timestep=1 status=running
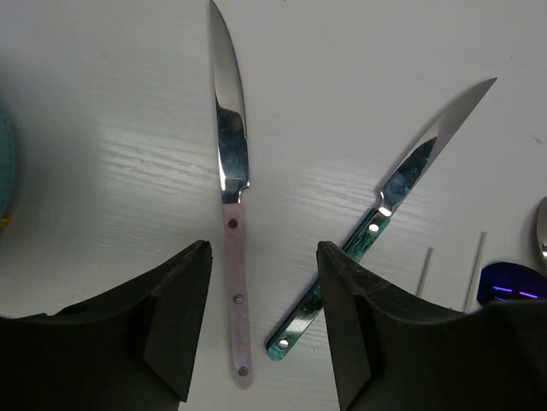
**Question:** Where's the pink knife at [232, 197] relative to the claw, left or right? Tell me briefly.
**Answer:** It's left for the pink knife at [232, 197].

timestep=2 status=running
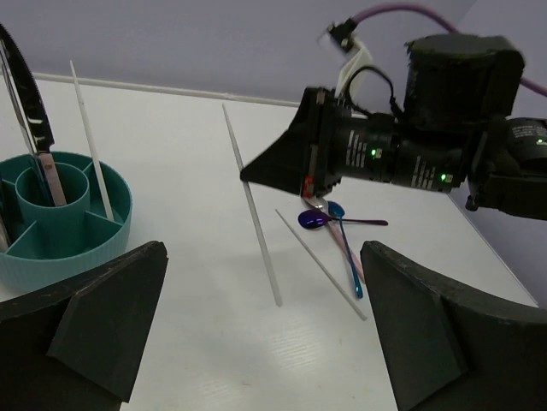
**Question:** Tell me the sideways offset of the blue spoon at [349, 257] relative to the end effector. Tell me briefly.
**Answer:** 13.2 cm to the right.

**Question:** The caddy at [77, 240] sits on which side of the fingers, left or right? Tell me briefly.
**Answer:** It's left for the caddy at [77, 240].

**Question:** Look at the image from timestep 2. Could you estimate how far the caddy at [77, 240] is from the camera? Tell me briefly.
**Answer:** Depth: 36.2 cm.

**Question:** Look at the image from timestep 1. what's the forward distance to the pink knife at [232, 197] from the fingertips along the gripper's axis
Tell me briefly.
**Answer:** Close to 4.9 cm.

